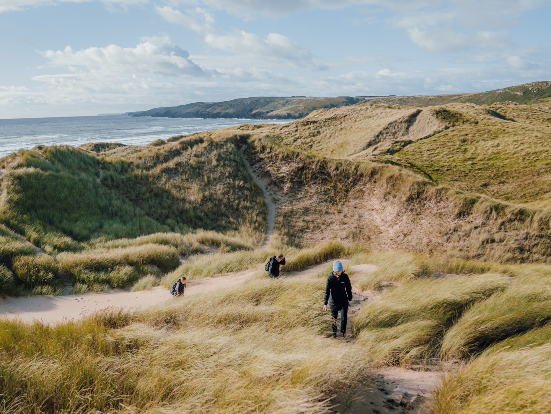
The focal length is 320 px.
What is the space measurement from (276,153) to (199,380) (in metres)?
22.5

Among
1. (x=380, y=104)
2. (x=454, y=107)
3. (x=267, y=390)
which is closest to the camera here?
(x=267, y=390)

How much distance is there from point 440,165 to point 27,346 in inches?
967

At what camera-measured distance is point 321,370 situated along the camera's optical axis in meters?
3.58

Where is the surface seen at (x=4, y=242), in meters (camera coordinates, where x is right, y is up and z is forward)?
(-8.58, -1.11, 9.79)

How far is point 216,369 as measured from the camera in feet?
11.8

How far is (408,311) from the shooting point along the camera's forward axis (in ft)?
19.7

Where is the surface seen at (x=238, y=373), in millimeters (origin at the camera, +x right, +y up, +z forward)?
(-404, -1790, 3471)

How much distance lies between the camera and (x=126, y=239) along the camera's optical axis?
13.7 meters

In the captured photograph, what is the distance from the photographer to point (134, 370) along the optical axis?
361cm

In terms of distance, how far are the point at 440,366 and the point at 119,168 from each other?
70.0ft

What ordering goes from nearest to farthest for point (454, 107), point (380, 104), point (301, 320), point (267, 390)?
point (267, 390), point (301, 320), point (454, 107), point (380, 104)

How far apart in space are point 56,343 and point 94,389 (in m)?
1.24

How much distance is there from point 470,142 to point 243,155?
17681mm

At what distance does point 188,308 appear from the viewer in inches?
240

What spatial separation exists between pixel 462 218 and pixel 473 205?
86cm

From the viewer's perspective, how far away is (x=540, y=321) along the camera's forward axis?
516 cm

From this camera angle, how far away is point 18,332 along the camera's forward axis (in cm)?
425

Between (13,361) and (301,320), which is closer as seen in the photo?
(13,361)

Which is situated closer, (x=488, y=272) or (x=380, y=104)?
(x=488, y=272)

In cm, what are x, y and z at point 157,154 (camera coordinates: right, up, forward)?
(-870, 388, 2342)

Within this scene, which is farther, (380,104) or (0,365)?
(380,104)

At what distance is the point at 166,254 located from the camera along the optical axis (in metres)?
11.8
